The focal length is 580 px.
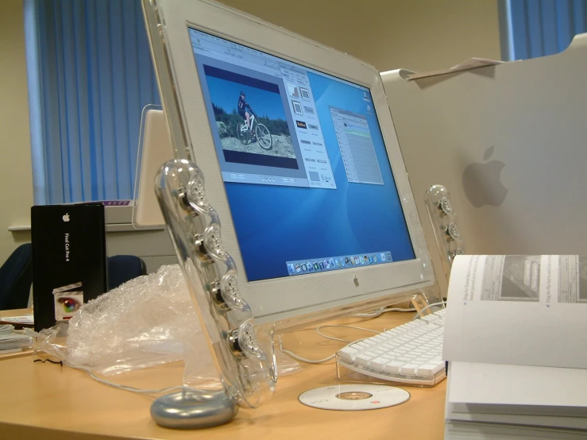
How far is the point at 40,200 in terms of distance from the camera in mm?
3705

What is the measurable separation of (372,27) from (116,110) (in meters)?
1.67

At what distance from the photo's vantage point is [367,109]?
1.05 meters

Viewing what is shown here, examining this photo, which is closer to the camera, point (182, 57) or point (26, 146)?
point (182, 57)

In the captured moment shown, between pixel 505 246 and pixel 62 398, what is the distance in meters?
0.96

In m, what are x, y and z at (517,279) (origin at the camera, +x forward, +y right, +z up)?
(0.55, 0.21, -0.06)

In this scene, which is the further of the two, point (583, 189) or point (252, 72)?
point (583, 189)

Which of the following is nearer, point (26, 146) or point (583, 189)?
point (583, 189)

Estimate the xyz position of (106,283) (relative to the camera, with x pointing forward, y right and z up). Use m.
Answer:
(1.16, -0.37, -0.13)

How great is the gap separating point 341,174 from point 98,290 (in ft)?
1.87

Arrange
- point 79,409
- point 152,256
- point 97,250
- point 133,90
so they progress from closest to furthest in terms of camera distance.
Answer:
point 79,409 → point 97,250 → point 152,256 → point 133,90

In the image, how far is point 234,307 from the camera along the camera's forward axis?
0.55 m

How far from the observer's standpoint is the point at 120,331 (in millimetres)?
904

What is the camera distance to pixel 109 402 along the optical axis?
2.13ft

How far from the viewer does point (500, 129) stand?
1269 millimetres

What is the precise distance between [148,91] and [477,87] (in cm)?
274

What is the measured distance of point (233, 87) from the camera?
0.73 metres

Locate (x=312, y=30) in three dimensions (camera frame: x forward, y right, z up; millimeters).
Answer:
(3613, 119, 1179)

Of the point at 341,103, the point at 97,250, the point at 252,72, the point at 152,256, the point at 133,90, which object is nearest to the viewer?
the point at 252,72

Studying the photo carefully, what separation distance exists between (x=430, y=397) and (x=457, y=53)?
2976 mm

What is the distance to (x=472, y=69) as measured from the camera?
1.30 m

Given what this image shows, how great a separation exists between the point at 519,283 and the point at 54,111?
12.1 ft

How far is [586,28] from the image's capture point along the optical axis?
2.94m
